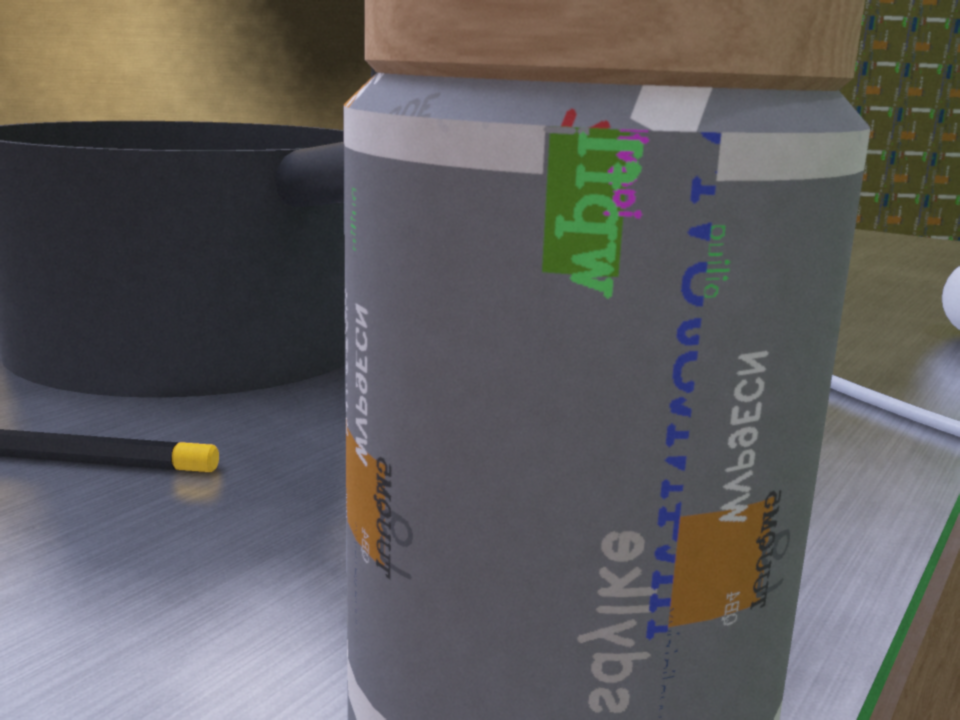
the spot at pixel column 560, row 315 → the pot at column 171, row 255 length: 27 cm.
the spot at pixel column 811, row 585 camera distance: 25 cm.
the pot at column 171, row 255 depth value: 36 cm.
